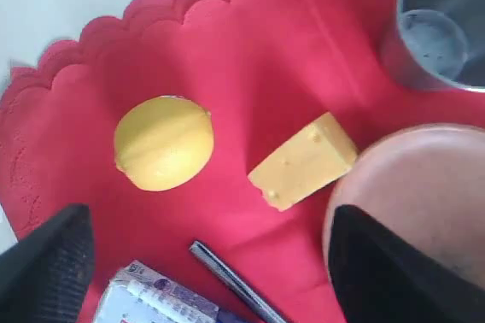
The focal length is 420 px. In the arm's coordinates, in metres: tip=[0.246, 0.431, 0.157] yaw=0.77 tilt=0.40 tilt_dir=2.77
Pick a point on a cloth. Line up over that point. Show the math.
Cloth: pixel (265, 38)
Where the gripper would land: (251, 169)
Gap right in the image: about 0.009 m
Gap up in the image: about 0.091 m
Image right, in the arm's axes = (cos(yaw), sin(yaw)) = (cos(0.77), sin(0.77)) = (0.718, 0.696)
Image up, in the arm's axes = (-sin(yaw), cos(yaw)) = (-0.696, 0.718)
Move = gap right * image right + gap up * image up = 0.009 * (0.718, 0.696) + 0.091 * (-0.696, 0.718) = (-0.057, 0.072) m
New position = tip + move = (0.246, 0.431) + (-0.057, 0.072) = (0.189, 0.503) m
Distance to move = sqrt((-0.057)^2 + 0.072^2) = 0.092 m
Lined up before the move (within 0.02 m)? 0.092 >= 0.02, so no
